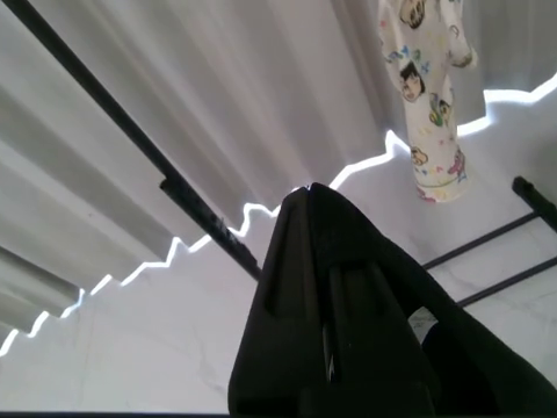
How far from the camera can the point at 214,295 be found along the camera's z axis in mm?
1359

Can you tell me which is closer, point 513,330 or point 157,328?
point 513,330

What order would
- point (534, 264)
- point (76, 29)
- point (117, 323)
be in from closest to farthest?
1. point (76, 29)
2. point (534, 264)
3. point (117, 323)

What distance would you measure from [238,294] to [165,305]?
0.306 meters

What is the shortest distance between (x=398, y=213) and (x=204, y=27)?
83.8 centimetres

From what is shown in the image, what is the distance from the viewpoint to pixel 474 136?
1.305m

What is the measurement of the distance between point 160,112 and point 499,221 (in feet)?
3.323

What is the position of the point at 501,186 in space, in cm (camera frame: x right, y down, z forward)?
(70.3, -7.0, 118.0)

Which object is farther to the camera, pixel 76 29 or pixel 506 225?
pixel 506 225

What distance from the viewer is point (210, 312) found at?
4.393 ft

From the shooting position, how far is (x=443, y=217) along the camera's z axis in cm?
121.1

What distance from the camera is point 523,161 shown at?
1191 mm

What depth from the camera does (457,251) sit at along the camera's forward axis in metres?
1.142

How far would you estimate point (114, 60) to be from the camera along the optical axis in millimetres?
793

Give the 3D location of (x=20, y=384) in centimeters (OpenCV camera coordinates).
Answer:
(-105.4, 71.9, 152.3)

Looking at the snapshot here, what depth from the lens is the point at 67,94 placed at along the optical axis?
0.816 meters

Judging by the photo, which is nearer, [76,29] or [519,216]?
[76,29]

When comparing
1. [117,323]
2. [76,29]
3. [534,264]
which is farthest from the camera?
[117,323]

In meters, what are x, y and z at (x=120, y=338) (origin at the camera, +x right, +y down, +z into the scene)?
(-0.606, 0.498, 1.438)

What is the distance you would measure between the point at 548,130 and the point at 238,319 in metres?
1.187

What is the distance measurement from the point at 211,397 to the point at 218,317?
254 mm

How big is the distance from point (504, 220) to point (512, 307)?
0.907 ft

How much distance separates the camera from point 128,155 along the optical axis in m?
0.987
